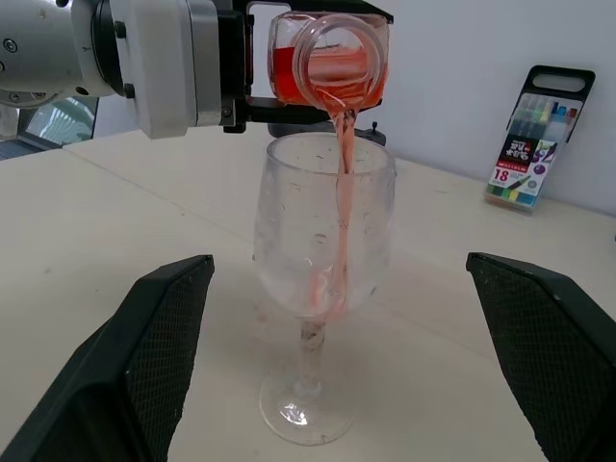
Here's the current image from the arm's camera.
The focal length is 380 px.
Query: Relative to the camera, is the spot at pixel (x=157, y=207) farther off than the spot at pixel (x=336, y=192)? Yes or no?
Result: yes
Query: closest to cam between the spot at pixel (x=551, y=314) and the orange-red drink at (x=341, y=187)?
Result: spot at pixel (x=551, y=314)
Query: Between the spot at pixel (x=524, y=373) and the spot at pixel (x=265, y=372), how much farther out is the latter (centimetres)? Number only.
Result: 19.0
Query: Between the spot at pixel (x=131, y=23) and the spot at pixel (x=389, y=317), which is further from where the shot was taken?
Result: spot at pixel (x=389, y=317)
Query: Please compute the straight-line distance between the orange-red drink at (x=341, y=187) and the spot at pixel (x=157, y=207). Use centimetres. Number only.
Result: 37.2
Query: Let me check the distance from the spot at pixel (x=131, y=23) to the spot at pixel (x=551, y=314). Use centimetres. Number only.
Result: 16.1
